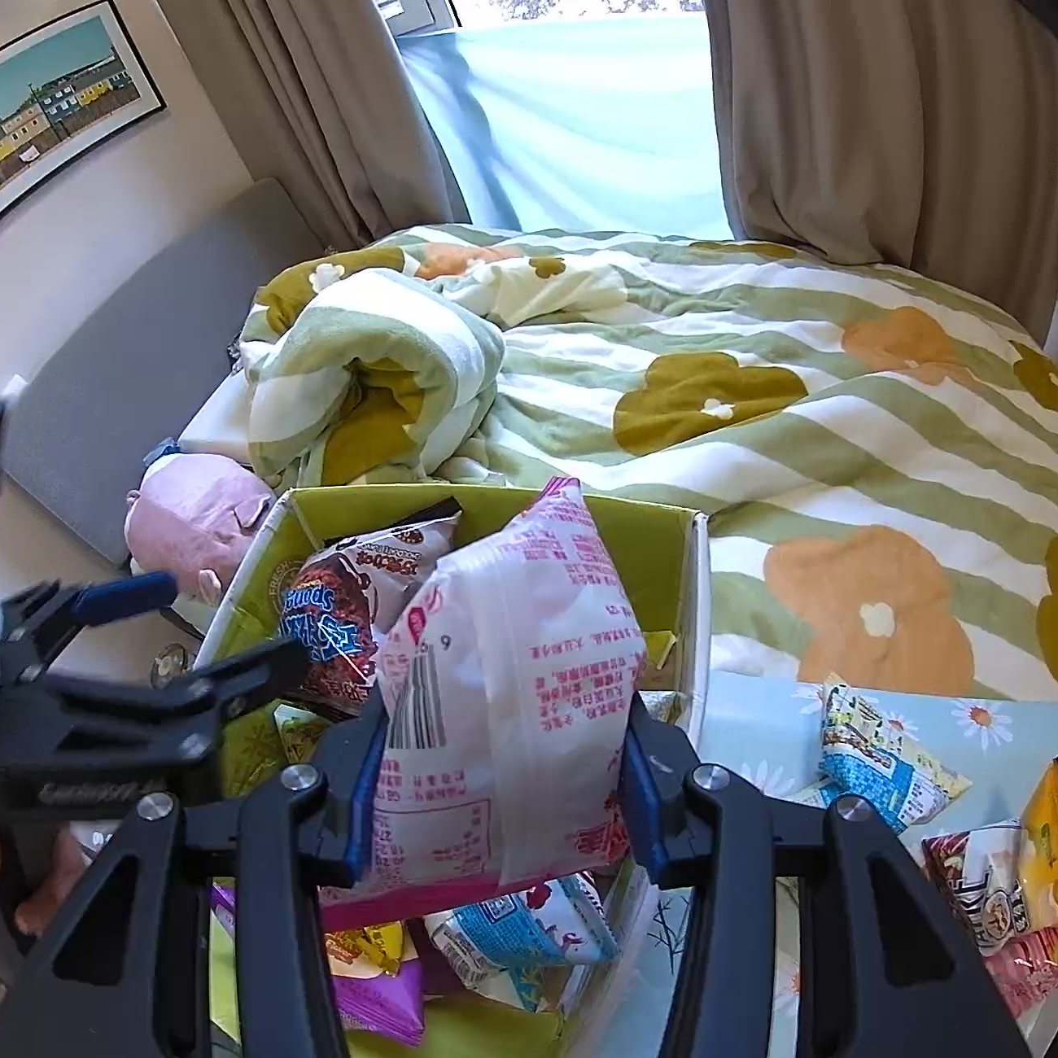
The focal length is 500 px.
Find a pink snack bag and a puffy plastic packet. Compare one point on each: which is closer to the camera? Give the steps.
Pink snack bag: pixel (510, 666), depth: about 9.0 cm
Puffy plastic packet: pixel (352, 589), depth: about 18.8 cm
Compare the depths: 9.0 < 18.8
Closer: pink snack bag
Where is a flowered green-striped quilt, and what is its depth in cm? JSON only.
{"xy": [922, 523], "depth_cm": 43.2}
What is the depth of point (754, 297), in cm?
65.3
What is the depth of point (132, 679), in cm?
89.3
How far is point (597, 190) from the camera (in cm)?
98.3
